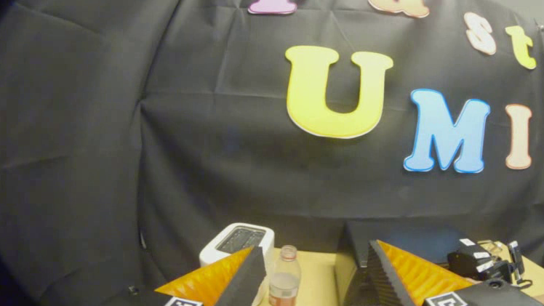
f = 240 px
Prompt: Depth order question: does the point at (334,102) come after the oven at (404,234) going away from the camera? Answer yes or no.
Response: Yes

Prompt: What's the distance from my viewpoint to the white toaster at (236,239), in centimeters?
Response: 53.3

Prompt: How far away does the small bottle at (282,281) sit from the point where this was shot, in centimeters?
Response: 40.0

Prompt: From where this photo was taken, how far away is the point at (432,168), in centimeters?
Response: 66.5

